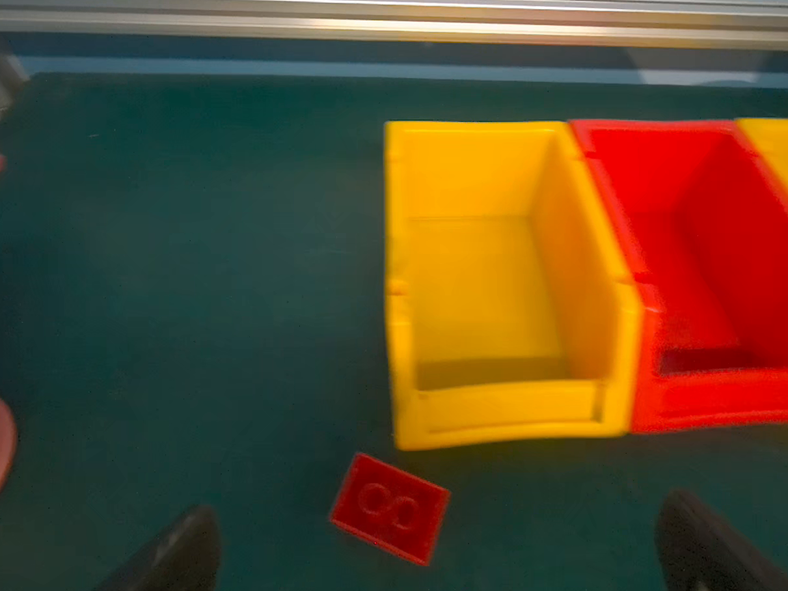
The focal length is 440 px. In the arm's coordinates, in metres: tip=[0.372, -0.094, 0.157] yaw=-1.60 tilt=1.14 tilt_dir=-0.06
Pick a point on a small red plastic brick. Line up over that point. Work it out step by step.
Small red plastic brick: pixel (390, 506)
Going straight down, the gripper lands at: (412, 557)
Gap right in the picture ≈ -0.012 m
Gap up in the picture ≈ 0.020 m
Picture right, in the arm's axes = (cos(yaw), sin(yaw)) = (cos(-1.60), sin(-1.60)) = (-0.029, -1.000)
Picture up, in the arm's axes = (-sin(yaw), cos(yaw)) = (1.000, -0.029)
Move = gap right × picture right + gap up × picture up = -0.012 × (-0.029, -1.000) + 0.020 × (1.000, -0.029) = (0.020, 0.011) m
Goal = tip + move = (0.372, -0.094) + (0.020, 0.011) = (0.392, -0.083) m
Distance to move = √(0.020² + 0.011²) = 0.023 m
Already lined up (within 0.02 m)? 0.023 ≥ 0.02, so no
